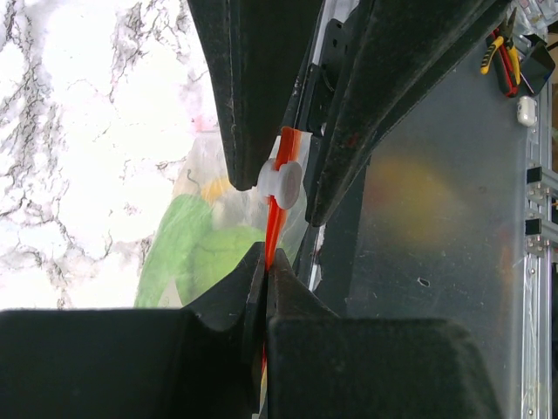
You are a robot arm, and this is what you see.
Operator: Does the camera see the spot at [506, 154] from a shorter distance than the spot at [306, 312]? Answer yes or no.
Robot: No
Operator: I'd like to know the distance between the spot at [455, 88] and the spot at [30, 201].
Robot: Just about 27.0 in.
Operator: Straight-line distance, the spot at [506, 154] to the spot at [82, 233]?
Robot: I get 29.0 in.
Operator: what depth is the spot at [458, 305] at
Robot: Approximately 21.6 in.
